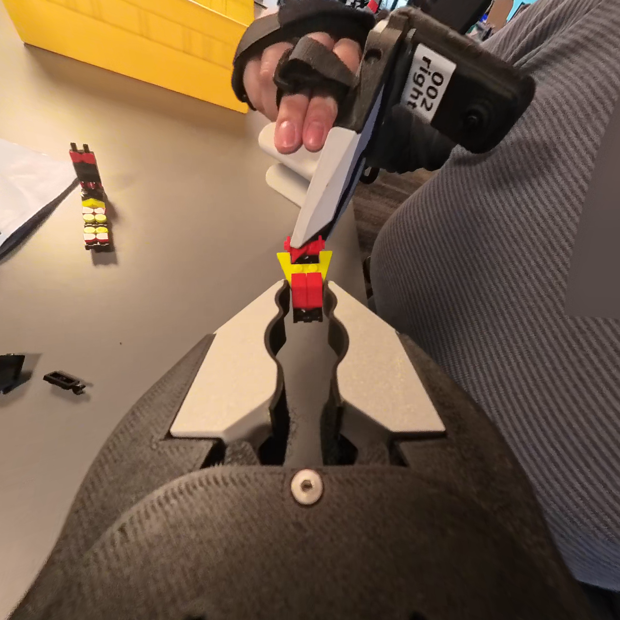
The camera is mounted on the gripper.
The table at pixel (168, 168) and the booklet at pixel (26, 191) are 125mm apart.
Pixel (253, 338) and the yellow box at pixel (134, 43) are 456mm apart.
Pixel (6, 115) and pixel (558, 468) are 518mm apart.
Pixel (228, 198) and pixel (470, 107) are 243mm apart.
Pixel (182, 66) and pixel (263, 376) are 466mm apart.
Out of pixel (253, 338) and the yellow box at pixel (134, 43), the one further from the camera is the yellow box at pixel (134, 43).
The depth of pixel (6, 115) is 253mm.
